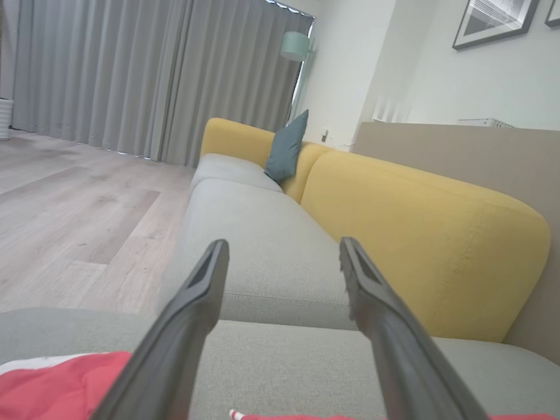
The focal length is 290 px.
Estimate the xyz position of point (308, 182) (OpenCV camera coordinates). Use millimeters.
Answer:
(166, -154, 1634)

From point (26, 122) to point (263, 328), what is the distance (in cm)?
396.7

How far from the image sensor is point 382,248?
87.5cm

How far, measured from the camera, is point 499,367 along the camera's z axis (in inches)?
19.23

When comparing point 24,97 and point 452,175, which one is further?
point 24,97

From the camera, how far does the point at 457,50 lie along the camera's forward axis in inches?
60.52

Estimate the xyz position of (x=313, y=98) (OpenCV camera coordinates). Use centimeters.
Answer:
(33.9, -112.1, 290.4)

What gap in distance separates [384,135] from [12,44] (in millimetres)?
3717

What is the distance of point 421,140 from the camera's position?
1295 millimetres

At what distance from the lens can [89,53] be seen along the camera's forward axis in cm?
305.1

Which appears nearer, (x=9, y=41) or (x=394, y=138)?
(x=394, y=138)

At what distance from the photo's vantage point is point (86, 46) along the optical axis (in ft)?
9.935

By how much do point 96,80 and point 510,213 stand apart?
3.820 m

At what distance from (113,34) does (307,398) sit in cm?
388.8

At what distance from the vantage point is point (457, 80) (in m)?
1.501

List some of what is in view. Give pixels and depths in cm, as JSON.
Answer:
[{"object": "bunched red garment", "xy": [43, 384], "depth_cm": 23.0}, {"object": "grey sofa seat", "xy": [254, 233], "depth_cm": 85.4}, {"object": "teal pillow", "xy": [285, 149], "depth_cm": 191.0}, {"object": "yellow backrest", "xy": [422, 233], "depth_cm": 74.2}]

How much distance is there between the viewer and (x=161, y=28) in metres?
3.136
